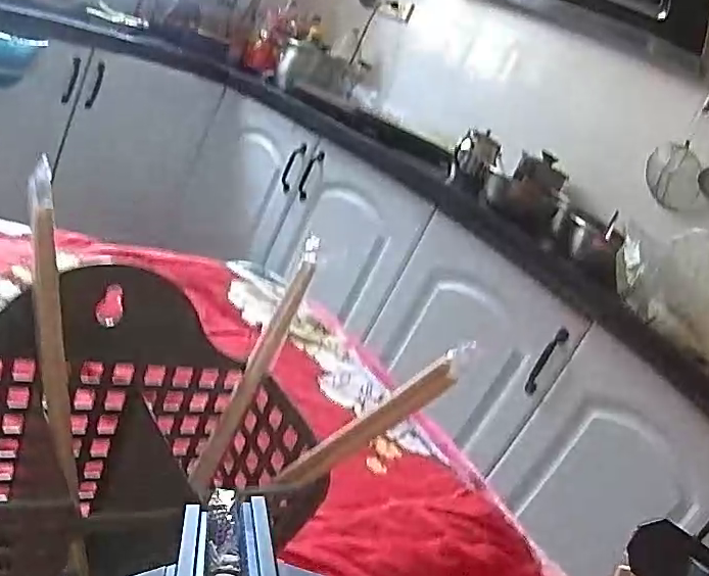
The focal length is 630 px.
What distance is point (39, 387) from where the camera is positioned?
23.4 centimetres

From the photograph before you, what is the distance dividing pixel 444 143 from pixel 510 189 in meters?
0.680

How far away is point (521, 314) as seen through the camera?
3.568 ft

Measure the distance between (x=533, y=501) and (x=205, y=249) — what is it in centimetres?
113.6

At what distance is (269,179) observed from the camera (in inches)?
62.41

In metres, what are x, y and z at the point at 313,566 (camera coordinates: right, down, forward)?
(-0.020, 0.162, 0.344)

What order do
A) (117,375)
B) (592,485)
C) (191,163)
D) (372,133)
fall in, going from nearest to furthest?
(117,375), (592,485), (372,133), (191,163)

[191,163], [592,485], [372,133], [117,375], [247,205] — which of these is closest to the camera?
[117,375]

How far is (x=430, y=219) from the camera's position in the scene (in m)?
1.240

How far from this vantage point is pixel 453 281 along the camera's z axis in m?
1.192

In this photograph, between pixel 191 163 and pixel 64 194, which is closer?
pixel 64 194

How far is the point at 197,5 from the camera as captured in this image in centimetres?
198.1

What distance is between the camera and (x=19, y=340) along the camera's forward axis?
0.728 ft

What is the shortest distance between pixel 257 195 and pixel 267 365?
4.426 ft

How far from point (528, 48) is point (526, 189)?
2.365 feet

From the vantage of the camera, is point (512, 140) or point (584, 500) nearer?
point (584, 500)

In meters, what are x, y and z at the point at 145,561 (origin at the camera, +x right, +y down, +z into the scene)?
(-0.083, 0.112, 0.230)

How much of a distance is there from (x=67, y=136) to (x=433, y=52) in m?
1.160

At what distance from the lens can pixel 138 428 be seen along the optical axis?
25.9 centimetres

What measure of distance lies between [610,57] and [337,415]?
4.757ft

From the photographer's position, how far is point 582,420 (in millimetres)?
982

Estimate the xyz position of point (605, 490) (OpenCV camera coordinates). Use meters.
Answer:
(0.424, 0.308, 0.937)

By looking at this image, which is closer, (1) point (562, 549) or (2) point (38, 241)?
(2) point (38, 241)
